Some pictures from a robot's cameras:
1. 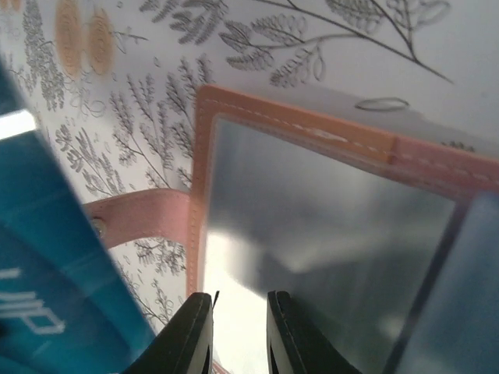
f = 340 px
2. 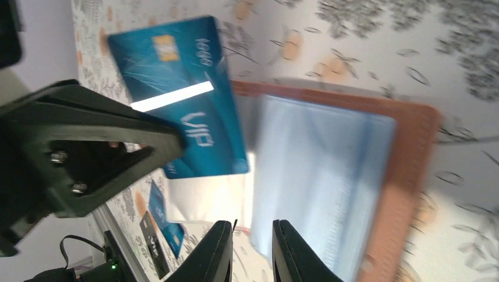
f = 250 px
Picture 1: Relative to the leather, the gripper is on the right.
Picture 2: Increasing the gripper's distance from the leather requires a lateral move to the left.
